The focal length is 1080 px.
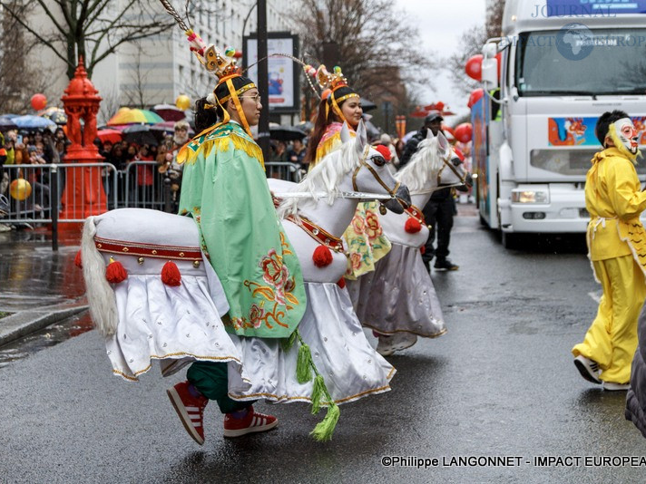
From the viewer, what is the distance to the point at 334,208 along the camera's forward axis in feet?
19.8

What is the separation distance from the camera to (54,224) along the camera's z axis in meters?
15.2

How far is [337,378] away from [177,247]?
107 centimetres

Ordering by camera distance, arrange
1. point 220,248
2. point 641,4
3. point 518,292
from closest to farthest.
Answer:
1. point 220,248
2. point 518,292
3. point 641,4

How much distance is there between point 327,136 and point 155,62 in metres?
55.1

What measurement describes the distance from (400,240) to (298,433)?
8.83 feet

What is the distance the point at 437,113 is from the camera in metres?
11.2

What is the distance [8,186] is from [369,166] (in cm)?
1239

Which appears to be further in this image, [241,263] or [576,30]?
[576,30]

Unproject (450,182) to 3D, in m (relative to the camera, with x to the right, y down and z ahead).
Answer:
(1.06, -0.49, 8.97)

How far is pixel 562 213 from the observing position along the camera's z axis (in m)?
15.0

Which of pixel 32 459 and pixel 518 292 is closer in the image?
pixel 32 459

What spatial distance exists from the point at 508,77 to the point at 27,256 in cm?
709

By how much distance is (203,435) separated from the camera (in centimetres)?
556

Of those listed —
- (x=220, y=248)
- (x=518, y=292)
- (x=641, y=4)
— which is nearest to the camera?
(x=220, y=248)

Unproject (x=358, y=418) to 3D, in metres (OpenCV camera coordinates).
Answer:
(0.21, 1.02, 6.24)

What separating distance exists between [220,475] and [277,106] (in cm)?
1230

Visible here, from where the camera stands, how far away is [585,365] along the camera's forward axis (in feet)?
22.7

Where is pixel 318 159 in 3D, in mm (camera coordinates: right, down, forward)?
(-30, -608, 7879)

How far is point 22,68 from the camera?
41.7m

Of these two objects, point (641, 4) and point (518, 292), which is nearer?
point (518, 292)

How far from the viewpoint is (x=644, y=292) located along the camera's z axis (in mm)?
6977

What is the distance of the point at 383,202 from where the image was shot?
6.40 metres
